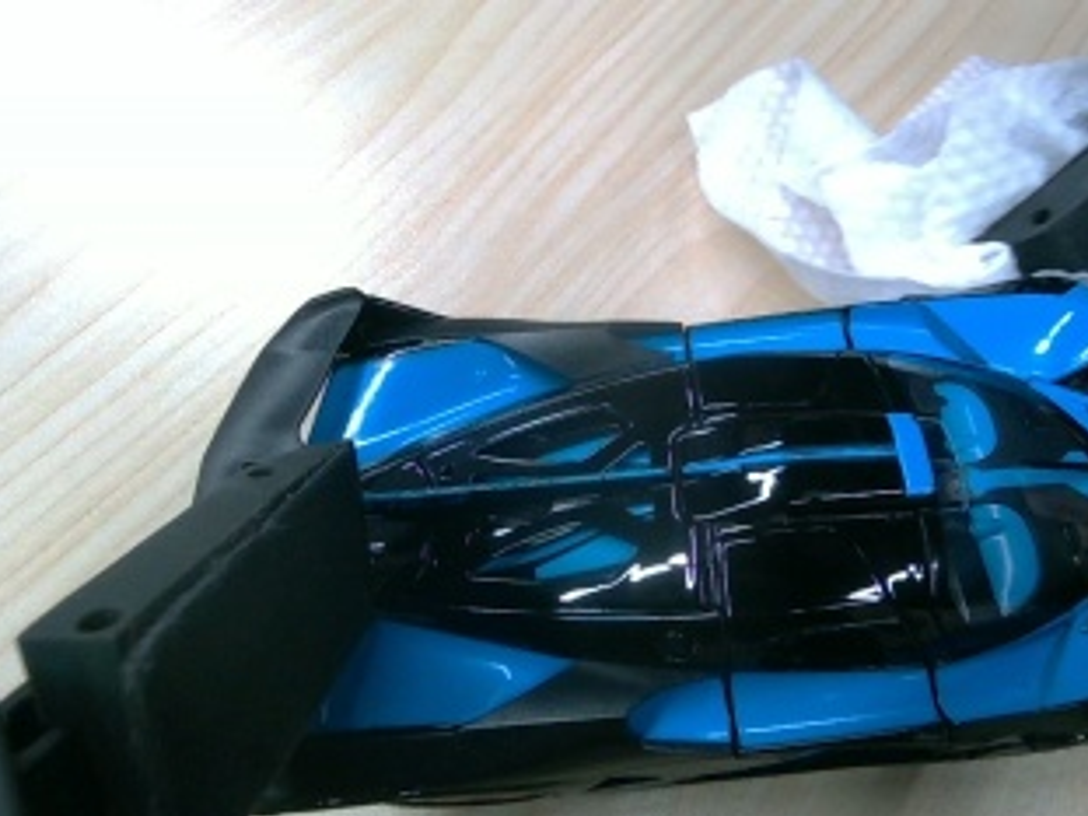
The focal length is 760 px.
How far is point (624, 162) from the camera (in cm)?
17.2
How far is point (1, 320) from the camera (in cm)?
15.1
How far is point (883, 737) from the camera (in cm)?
8.9
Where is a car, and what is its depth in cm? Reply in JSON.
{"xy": [736, 527], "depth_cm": 9.2}
